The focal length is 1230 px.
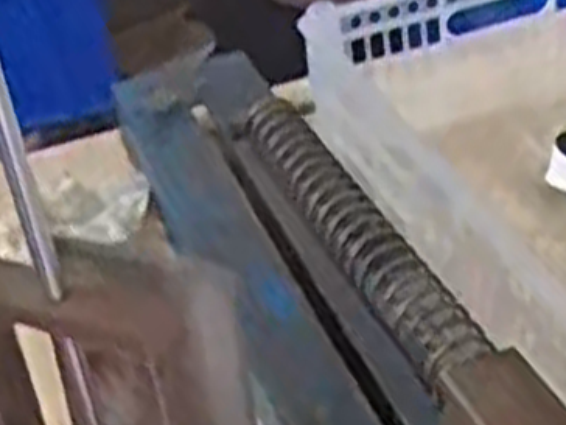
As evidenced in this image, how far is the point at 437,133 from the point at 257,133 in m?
0.254

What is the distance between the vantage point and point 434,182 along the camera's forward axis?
623 millimetres

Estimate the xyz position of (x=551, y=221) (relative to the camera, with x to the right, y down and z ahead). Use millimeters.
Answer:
(159, 6, 727)

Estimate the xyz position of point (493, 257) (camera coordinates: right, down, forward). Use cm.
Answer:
(10.1, 2.2, 58.9)

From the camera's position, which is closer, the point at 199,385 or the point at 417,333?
the point at 199,385

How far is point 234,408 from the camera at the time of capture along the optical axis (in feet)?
1.052

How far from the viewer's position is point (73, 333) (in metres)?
0.290

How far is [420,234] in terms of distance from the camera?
660mm

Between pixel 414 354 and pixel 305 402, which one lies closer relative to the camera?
pixel 414 354

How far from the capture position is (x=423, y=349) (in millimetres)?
432

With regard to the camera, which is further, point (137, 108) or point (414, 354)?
point (137, 108)

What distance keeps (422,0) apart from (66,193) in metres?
0.252

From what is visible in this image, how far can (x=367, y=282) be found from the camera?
0.470 m

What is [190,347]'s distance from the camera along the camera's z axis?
0.306m

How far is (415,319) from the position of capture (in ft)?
1.443

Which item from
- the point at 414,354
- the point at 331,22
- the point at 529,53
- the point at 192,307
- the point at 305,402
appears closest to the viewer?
the point at 192,307

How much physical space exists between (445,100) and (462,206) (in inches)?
8.16

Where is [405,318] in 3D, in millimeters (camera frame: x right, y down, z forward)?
(44, 38, 443)

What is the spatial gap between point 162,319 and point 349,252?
202 mm

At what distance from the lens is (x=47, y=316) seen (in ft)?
0.943

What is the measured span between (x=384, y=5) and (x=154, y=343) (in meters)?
0.482

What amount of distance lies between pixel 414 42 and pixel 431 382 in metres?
0.386

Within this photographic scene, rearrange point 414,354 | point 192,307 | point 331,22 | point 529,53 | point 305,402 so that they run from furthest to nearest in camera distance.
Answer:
point 529,53
point 331,22
point 305,402
point 414,354
point 192,307
